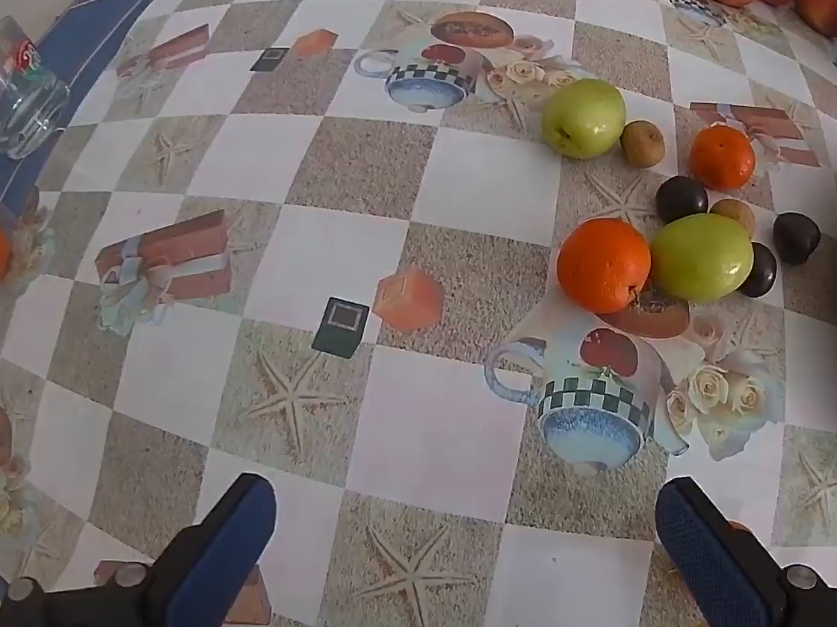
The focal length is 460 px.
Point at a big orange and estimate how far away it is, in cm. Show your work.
Location: (604, 266)
Endpoints: (571, 233), (637, 295)
Apparent size = √((637 - 571)² + (295 - 233)²) = 91 px
Real size ≈ 3.6 cm
Distance from the camera = focal length · real size / apparent size = 460 · 3.6 / 91 = 18.2 cm
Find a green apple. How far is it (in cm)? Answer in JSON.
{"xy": [702, 257], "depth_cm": 17.1}
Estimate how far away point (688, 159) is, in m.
0.224
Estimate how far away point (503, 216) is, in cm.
21.1
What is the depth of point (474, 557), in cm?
17.0
